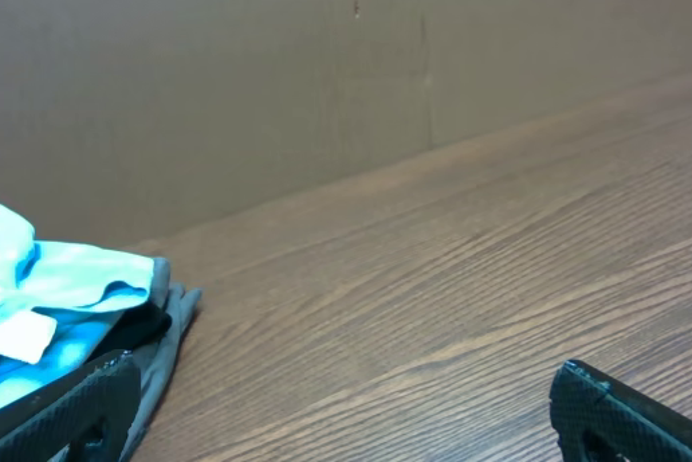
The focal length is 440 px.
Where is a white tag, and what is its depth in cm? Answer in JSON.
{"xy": [18, 339], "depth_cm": 25.3}
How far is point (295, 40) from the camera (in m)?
0.551
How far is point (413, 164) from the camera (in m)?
0.651
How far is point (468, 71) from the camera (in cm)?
66.1
